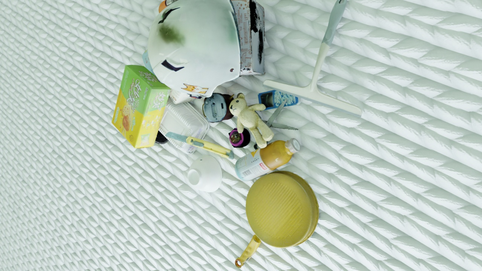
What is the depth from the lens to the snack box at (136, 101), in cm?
105.6
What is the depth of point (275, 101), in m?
0.870
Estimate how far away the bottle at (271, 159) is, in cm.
89.5
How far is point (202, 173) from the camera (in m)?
1.010
